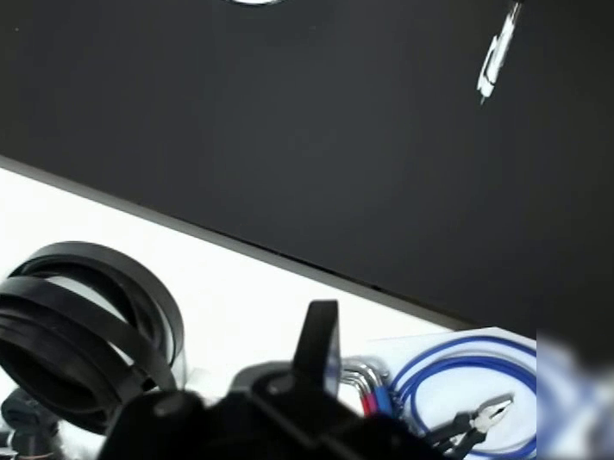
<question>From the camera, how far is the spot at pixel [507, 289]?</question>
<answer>~63.0 centimetres</answer>
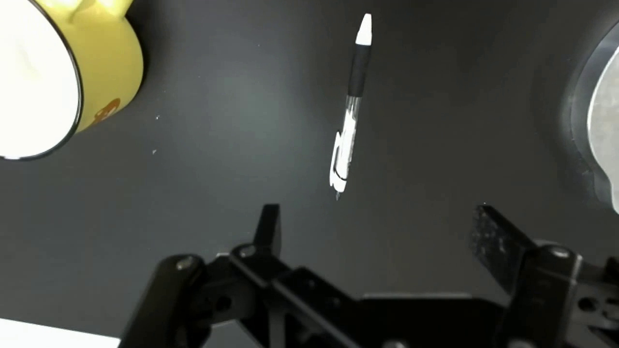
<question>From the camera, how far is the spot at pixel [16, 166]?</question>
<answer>~29.6 centimetres</answer>
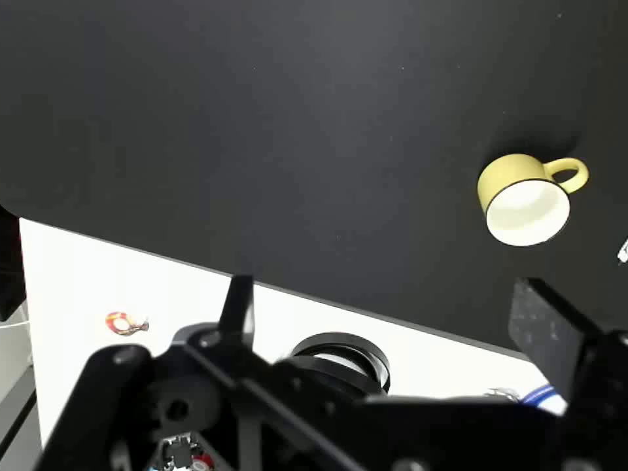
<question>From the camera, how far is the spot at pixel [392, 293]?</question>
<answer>~79.4 centimetres</answer>
